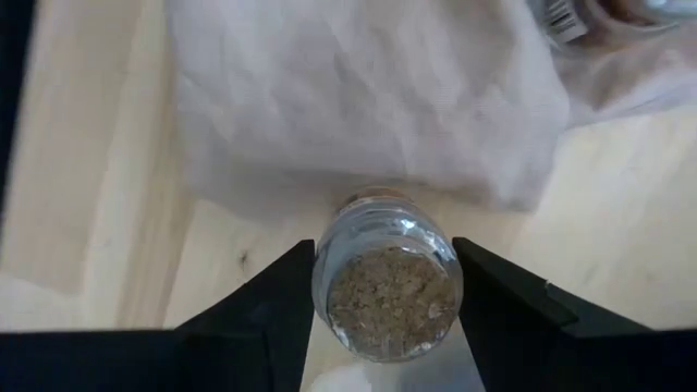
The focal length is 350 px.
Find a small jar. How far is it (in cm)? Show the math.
Position in the image: (381, 222)
Edges: (333, 331), (437, 227)
Size in pixels = √((437 - 333)² + (331 - 227)²) = 147 px
True size ≈ 3.6 cm
Depth = focal length × true size / size in pixels = 350 × 3.6 / 147 = 8.6 cm
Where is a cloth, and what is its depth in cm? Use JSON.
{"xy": [344, 94], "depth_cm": 12.0}
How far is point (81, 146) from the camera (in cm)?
16.6
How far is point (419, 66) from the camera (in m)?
0.117
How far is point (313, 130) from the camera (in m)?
0.121
